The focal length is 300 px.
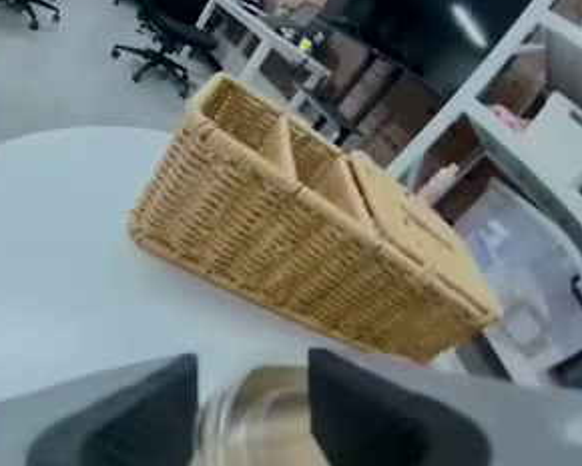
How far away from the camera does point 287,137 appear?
0.666ft

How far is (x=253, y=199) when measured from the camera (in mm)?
149

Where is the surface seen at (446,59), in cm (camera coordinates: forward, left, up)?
(110.1, -66.8, 70.1)

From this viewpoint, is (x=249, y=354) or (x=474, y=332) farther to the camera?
(x=474, y=332)

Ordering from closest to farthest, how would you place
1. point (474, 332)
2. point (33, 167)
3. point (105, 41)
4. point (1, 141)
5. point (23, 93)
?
point (33, 167)
point (474, 332)
point (1, 141)
point (23, 93)
point (105, 41)

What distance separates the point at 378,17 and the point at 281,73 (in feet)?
3.630

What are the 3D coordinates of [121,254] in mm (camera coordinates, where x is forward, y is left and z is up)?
(154, 95, -13)

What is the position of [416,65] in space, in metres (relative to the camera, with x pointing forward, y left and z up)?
(1.188, -0.568, 0.716)

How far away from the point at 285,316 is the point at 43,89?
1.573 meters

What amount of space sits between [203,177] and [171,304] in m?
0.074

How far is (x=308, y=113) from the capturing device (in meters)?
2.101

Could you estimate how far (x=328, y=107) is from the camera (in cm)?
146.8

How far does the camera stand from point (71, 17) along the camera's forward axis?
1.620m

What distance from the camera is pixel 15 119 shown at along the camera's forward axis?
2.740ft

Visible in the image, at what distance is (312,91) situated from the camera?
1.544 m

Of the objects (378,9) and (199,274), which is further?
(378,9)

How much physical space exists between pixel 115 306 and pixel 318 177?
0.199 m

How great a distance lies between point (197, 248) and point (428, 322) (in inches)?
7.08

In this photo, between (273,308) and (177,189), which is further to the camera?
(273,308)

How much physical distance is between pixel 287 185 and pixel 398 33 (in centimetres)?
150.4

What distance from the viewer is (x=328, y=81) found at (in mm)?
1961

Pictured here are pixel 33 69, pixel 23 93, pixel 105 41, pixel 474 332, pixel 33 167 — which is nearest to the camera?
pixel 33 167

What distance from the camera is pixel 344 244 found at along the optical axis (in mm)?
170
